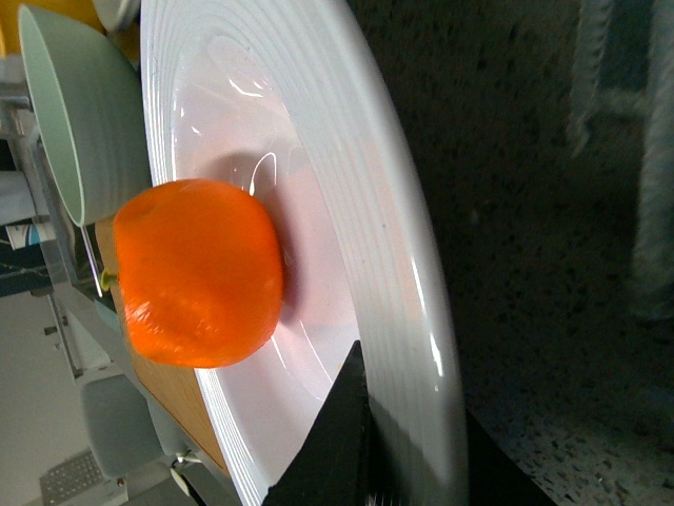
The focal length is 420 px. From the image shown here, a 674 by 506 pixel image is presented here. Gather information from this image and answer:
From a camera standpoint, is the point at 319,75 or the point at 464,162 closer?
the point at 319,75

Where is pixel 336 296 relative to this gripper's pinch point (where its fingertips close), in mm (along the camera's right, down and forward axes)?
(-8, -9, 48)

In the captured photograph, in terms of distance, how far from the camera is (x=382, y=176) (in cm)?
5.9

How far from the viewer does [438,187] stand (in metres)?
0.119

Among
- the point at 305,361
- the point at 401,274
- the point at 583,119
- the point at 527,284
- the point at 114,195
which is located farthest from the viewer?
the point at 114,195

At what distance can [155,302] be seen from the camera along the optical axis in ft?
0.447

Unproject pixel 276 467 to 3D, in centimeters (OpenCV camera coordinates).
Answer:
(-2.7, 9.2, 18.4)

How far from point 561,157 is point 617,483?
8.0 centimetres

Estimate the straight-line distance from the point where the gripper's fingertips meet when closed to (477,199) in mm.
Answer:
49

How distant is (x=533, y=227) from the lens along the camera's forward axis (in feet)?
0.331

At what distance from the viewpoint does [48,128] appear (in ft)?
1.025

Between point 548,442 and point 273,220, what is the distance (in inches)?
4.76

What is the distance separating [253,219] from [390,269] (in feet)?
0.341

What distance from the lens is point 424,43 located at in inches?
4.36

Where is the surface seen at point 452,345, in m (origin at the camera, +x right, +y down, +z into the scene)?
(0.016, 0.012, 0.059)

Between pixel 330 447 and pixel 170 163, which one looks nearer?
pixel 330 447

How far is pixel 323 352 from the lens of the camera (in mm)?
165

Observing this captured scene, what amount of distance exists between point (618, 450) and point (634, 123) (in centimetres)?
7.5

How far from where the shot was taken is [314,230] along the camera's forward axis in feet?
0.492

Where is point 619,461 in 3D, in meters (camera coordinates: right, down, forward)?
(0.068, 0.049, 0.100)

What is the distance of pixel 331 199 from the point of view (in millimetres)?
74

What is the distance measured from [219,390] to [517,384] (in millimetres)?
160

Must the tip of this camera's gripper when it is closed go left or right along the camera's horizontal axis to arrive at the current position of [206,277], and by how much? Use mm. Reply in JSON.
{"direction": "left", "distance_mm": 52}

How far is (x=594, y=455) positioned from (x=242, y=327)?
0.111m

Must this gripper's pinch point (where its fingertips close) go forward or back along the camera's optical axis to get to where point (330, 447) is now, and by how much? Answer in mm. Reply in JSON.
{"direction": "back", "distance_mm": 34}

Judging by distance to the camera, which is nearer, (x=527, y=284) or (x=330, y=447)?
(x=330, y=447)

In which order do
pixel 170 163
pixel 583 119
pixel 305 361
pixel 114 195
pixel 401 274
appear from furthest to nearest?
pixel 114 195, pixel 170 163, pixel 305 361, pixel 583 119, pixel 401 274
